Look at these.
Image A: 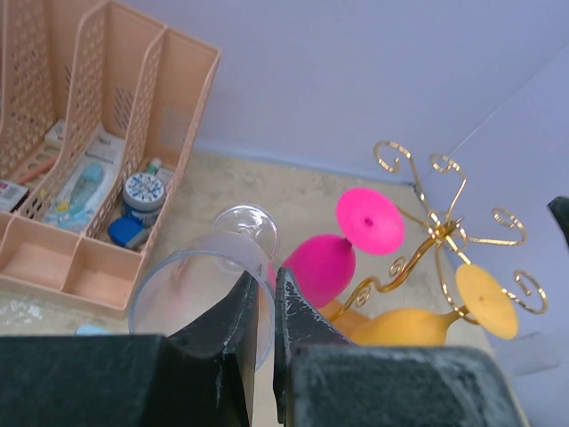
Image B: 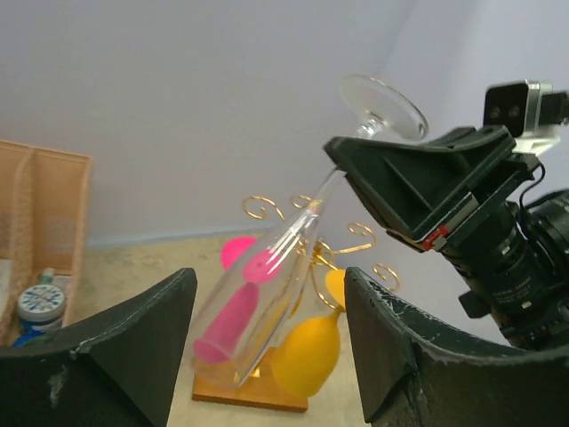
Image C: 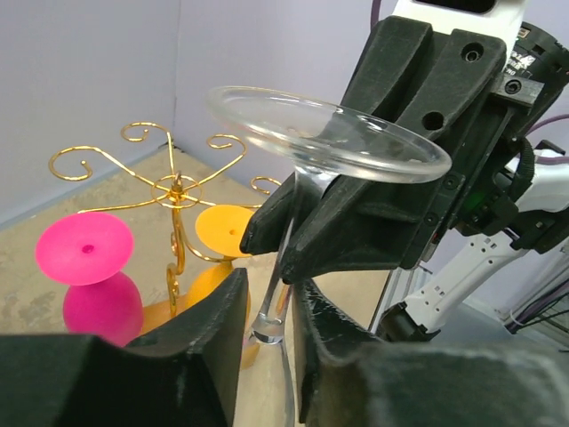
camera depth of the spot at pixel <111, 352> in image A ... 32 mm
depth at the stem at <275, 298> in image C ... 124 mm
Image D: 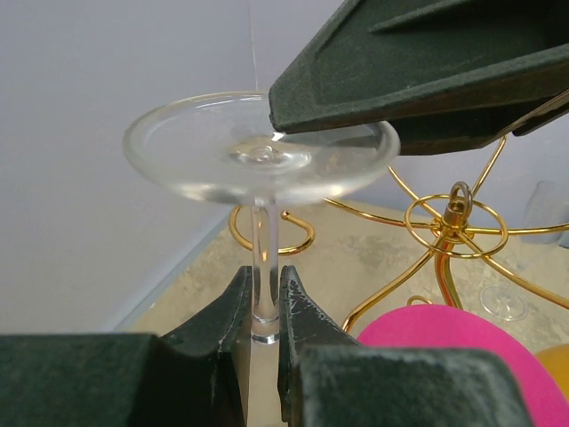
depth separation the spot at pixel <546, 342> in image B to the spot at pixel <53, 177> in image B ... 296 mm
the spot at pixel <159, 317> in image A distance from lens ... 155 mm
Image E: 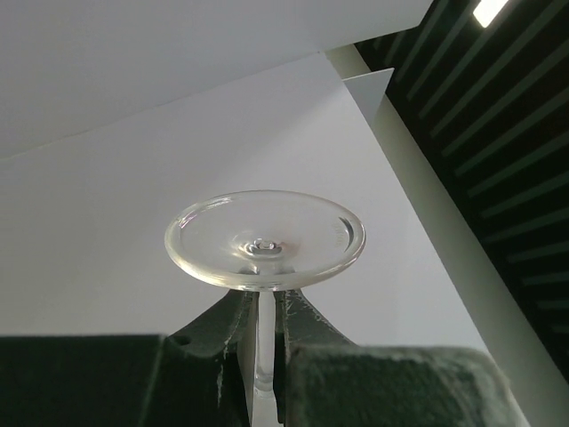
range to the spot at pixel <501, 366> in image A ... 794 mm
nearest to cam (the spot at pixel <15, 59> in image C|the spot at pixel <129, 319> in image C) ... the spot at pixel <129, 319> in image C
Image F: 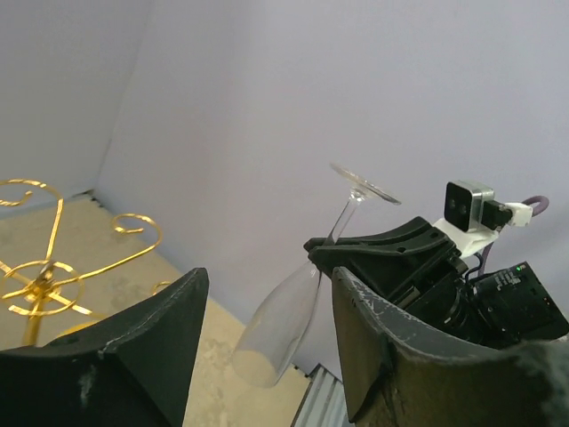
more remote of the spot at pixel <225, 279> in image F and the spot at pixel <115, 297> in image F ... the spot at pixel <225, 279> in image F
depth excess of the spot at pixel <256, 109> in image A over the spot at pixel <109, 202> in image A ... 196 mm
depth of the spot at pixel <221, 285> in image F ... 843 mm
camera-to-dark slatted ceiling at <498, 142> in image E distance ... 1806 mm
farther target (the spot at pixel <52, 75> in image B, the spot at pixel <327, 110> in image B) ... the spot at pixel <327, 110> in image B
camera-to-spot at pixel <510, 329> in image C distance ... 790 mm
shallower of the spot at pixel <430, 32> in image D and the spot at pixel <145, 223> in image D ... the spot at pixel <430, 32> in image D
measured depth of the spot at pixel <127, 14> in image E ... 527 mm
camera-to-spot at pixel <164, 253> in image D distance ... 617 mm
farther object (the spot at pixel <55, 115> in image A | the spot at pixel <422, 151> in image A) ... the spot at pixel <422, 151> in image A
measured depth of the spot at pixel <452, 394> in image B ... 54 mm
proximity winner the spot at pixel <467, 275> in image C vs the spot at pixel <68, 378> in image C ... the spot at pixel <68, 378> in image C
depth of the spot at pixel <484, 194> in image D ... 673 mm
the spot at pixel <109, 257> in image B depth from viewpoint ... 764 mm
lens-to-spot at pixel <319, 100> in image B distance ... 915 mm
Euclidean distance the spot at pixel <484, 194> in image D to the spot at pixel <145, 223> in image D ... 629 mm
